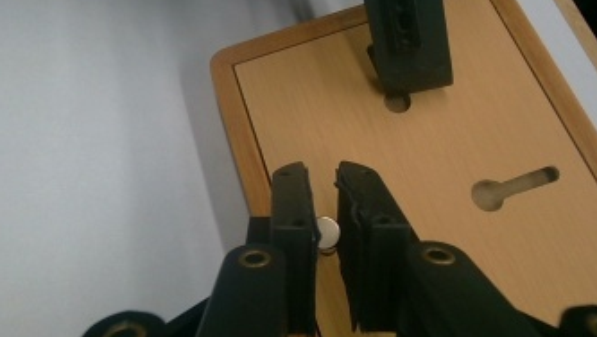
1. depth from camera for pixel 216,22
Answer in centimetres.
18.1 centimetres.
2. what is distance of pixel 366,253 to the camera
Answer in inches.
2.9 inches.
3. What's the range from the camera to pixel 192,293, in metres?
0.130 metres.
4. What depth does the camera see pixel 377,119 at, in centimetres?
13.4 centimetres.
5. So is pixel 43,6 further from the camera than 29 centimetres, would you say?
No.
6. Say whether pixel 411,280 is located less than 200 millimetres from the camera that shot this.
Yes.
